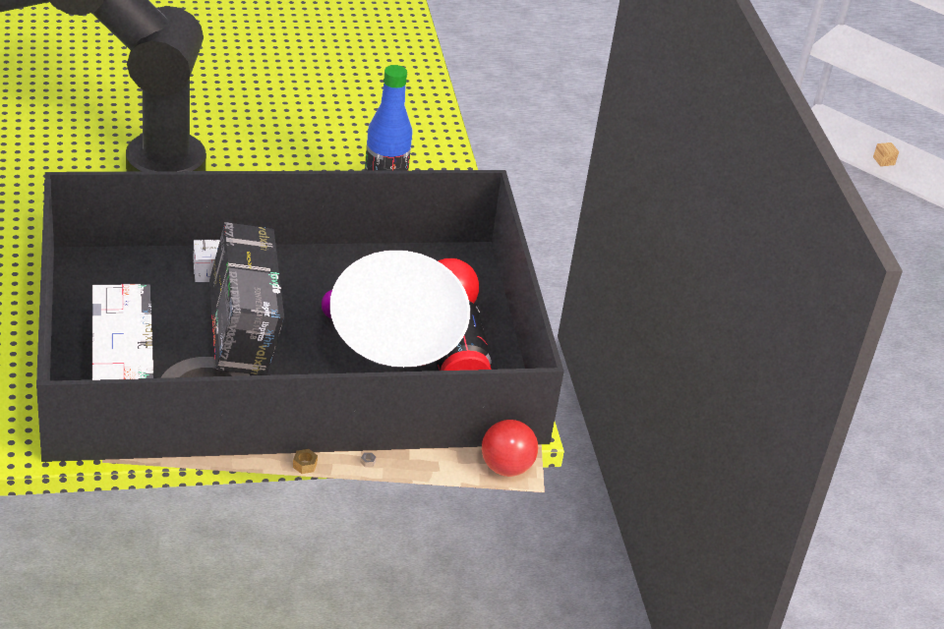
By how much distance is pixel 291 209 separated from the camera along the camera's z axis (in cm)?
234.9

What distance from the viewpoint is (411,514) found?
3.098m

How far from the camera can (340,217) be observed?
237.0 cm

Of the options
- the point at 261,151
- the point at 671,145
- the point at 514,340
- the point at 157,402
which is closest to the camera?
the point at 157,402

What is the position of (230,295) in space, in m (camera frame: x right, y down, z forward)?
(-0.286, -0.023, 2.102)

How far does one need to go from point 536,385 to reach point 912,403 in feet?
5.243

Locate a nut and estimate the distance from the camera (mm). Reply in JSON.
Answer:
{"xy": [305, 457], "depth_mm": 2080}

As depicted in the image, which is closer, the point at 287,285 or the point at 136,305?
the point at 136,305

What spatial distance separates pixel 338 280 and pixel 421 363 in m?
0.153

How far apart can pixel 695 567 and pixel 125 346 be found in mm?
1045

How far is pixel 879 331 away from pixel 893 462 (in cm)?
130.6

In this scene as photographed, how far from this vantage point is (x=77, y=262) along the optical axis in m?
2.308

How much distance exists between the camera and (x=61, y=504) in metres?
3.027

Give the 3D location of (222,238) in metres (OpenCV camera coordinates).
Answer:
(-0.310, -0.095, 2.202)

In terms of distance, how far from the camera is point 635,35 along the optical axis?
115.59 inches

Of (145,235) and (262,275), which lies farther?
(145,235)

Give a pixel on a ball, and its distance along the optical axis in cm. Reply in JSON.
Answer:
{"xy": [509, 447], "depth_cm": 205.5}

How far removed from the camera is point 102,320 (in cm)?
212.4

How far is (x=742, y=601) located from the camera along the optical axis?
99.51 inches
